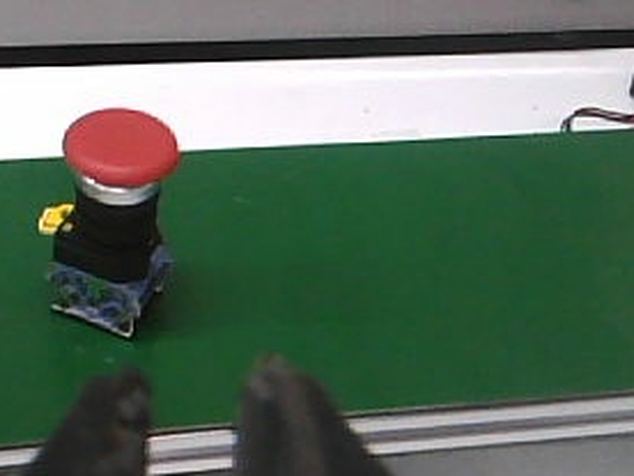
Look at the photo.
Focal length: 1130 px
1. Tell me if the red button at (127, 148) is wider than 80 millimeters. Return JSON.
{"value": false}
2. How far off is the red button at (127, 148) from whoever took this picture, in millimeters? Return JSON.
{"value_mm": 377}
